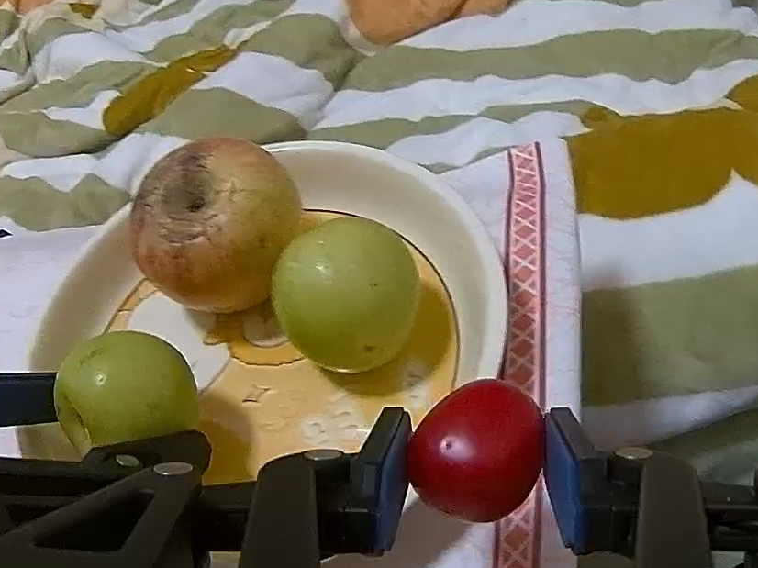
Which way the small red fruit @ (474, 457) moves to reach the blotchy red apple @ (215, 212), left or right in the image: left.
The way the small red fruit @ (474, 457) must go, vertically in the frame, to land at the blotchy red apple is up.
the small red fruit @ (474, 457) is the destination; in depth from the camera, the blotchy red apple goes closer
